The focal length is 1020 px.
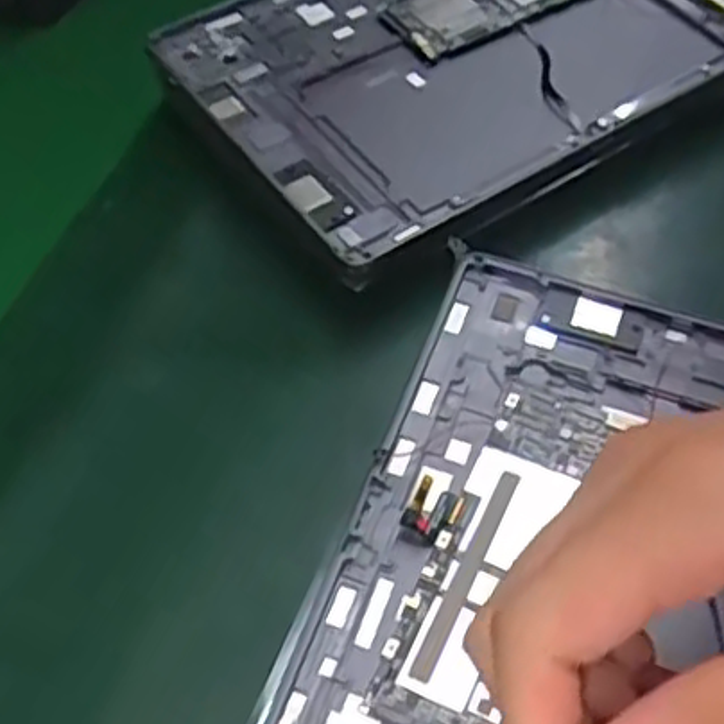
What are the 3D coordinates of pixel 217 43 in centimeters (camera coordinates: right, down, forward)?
(-6.3, -14.0, 45.0)

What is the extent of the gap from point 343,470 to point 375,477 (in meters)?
0.04

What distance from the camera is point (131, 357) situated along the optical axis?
405mm

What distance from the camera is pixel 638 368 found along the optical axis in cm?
35.7

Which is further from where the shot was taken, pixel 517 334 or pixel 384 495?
pixel 517 334

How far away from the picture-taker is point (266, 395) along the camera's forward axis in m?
0.38

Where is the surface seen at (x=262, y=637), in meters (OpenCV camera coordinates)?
(-0.033, 0.092, 0.339)

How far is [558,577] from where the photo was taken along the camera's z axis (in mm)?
195

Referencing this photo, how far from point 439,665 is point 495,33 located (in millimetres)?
280

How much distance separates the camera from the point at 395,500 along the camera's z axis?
32.7 cm

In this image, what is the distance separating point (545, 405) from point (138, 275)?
184mm

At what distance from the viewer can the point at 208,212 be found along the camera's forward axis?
17.16 inches

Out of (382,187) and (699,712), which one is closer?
(699,712)

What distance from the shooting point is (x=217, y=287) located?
1.368ft

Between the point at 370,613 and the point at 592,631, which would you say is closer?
the point at 592,631

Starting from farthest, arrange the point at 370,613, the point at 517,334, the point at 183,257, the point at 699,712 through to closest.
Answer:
the point at 183,257, the point at 517,334, the point at 370,613, the point at 699,712

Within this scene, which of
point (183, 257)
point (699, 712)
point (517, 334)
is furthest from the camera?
point (183, 257)

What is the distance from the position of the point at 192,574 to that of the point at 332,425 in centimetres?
7.2

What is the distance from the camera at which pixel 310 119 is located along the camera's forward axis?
42.3cm

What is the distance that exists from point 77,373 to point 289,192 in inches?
4.32

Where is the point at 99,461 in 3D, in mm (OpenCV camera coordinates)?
(-96, 37, 375)

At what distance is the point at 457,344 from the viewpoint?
363 millimetres

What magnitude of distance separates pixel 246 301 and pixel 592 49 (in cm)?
18.5
